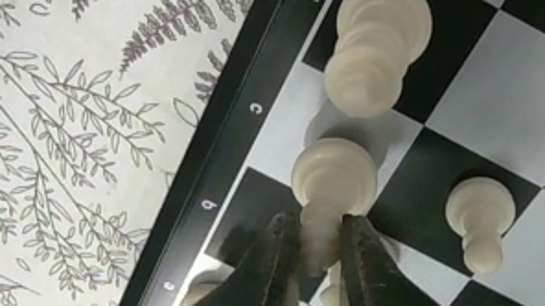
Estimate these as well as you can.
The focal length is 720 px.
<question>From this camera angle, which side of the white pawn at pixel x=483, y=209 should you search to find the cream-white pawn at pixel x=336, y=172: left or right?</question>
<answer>left</answer>
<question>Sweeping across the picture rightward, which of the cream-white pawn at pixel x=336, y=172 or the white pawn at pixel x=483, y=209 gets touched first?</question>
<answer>the cream-white pawn</answer>
